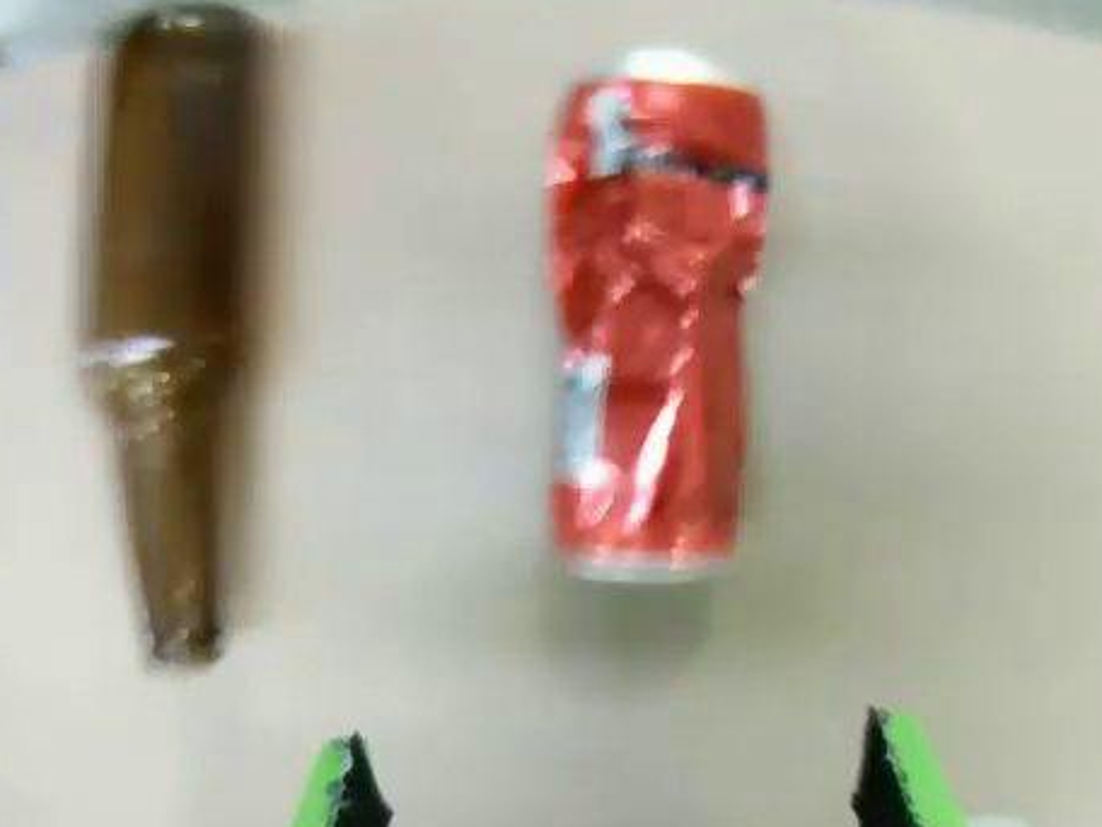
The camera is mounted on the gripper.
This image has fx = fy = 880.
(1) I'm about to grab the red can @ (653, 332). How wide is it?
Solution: Edge to edge, the red can @ (653, 332) spans 4.8 cm.
